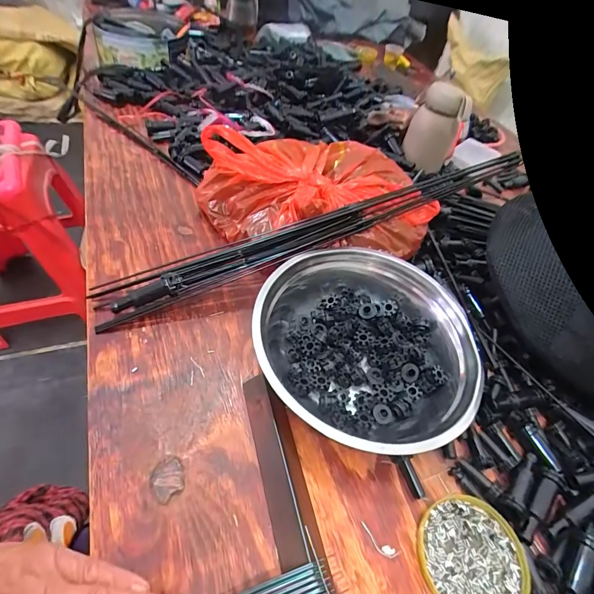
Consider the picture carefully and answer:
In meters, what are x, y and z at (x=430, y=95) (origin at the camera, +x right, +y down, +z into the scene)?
(0.218, -0.329, 0.587)

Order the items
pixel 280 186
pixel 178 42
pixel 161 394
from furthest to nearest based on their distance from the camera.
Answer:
pixel 178 42 > pixel 280 186 > pixel 161 394

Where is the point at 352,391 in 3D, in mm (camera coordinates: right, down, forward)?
(55, 92, 353)

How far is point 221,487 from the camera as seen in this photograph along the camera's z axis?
0.972ft

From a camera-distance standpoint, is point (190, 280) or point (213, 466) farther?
point (190, 280)

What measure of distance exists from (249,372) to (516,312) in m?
0.289

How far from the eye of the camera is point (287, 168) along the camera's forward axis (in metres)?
0.436

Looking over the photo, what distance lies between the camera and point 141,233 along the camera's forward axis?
1.561ft

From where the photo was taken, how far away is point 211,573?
10.27 inches

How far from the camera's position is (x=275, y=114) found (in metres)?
0.637

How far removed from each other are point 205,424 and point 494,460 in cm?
26.9

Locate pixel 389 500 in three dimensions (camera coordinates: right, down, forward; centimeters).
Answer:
(8.0, 17.6, 31.0)

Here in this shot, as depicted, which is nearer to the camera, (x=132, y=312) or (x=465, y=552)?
(x=465, y=552)

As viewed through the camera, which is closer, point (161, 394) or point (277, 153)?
point (161, 394)

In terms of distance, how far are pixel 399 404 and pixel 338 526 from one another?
0.390 feet

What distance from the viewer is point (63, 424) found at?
100.4cm

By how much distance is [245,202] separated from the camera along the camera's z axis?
455 millimetres

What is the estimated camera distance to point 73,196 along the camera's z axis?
3.873ft

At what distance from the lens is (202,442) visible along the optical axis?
0.316 metres

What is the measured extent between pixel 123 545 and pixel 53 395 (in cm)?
97.7

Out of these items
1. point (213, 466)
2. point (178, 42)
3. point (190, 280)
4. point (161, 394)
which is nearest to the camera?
point (213, 466)

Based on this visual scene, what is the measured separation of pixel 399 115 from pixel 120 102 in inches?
20.10

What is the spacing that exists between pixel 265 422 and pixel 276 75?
731mm
